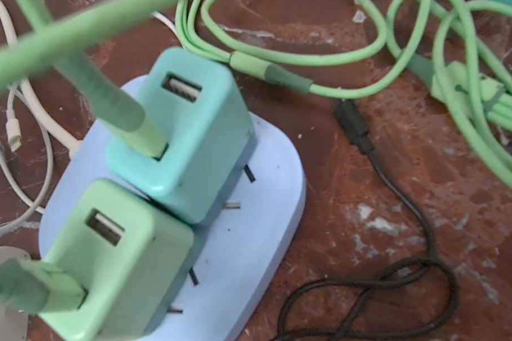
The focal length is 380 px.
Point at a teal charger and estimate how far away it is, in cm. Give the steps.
Pixel: (189, 94)
Endpoints: (148, 196), (227, 68)
Size in the image = √((227 − 148)² + (196 − 68)²) = 150 px
Real size ≈ 4.0 cm
Depth = focal length × real size ÷ size in the image = 380 × 4.0 ÷ 150 = 10.1 cm
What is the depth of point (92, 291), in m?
0.10
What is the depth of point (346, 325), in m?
0.14
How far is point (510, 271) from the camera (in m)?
0.14
